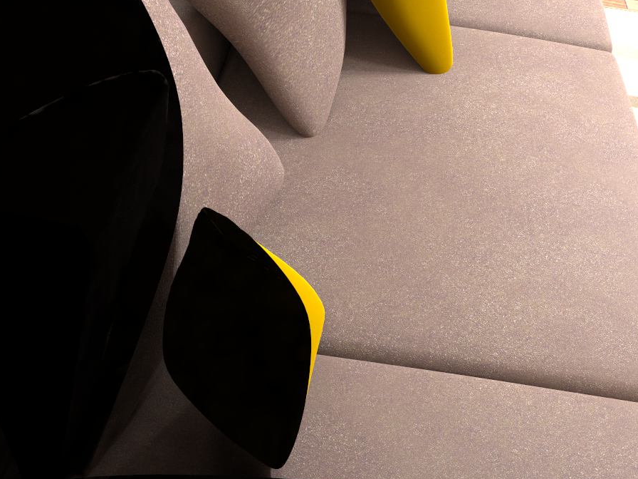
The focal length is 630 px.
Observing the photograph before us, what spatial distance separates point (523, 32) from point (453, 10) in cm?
19

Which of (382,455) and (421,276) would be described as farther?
(421,276)

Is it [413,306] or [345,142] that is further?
[345,142]

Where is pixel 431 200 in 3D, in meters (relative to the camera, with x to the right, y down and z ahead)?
(0.22, -0.07, 1.21)

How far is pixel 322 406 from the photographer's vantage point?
0.95 m

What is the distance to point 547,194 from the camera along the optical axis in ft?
4.06

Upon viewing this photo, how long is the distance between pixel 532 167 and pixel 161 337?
80cm

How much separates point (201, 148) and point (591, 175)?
0.83 metres

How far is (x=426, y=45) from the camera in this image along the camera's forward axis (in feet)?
4.60

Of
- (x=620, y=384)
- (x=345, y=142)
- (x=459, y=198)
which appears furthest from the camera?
(x=345, y=142)

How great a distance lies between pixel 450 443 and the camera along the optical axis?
92 centimetres

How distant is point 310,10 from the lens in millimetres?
1227

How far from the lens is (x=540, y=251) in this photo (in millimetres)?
1155

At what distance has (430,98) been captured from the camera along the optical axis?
139 cm

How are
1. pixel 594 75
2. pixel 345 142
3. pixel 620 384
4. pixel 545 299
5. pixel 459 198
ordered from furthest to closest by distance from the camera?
1. pixel 594 75
2. pixel 345 142
3. pixel 459 198
4. pixel 545 299
5. pixel 620 384

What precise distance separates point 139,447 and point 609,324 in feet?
2.60

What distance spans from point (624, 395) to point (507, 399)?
0.70 ft

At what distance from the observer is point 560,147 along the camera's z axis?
1.32 metres

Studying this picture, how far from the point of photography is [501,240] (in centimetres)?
116

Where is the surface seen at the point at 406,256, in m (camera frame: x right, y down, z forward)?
(0.16, 0.03, 1.13)

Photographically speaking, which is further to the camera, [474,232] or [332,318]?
[474,232]

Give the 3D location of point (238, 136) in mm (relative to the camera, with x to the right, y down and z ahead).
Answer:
(-129, -166, 1019)

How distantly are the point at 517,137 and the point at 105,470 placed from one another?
39.3 inches
